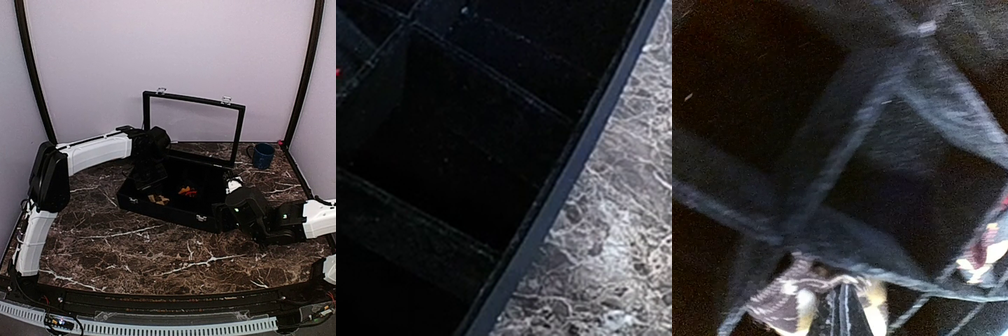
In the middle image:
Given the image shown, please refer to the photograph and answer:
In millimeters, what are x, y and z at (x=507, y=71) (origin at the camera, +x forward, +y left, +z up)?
(305, -2, 50)

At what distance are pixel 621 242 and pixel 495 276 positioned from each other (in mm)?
116

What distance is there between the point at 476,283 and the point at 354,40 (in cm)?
11.5

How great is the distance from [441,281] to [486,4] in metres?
0.158

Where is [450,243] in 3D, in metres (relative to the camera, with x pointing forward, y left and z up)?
(0.200, 0.018, -0.026)

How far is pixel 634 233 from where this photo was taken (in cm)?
27.7

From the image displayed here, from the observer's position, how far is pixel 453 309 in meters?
0.233

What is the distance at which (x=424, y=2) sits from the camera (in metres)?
0.248

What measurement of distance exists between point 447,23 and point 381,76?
2.87 inches

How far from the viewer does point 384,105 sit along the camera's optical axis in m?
0.260

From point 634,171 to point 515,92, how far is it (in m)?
0.093

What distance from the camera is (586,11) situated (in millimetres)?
286

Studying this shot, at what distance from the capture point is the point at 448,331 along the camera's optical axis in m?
0.228

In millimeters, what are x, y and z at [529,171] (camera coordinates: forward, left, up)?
(266, -12, -2)

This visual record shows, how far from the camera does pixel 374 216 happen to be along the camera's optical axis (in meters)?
0.208

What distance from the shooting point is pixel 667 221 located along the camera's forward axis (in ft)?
0.935

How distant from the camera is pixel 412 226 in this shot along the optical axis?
0.203 meters
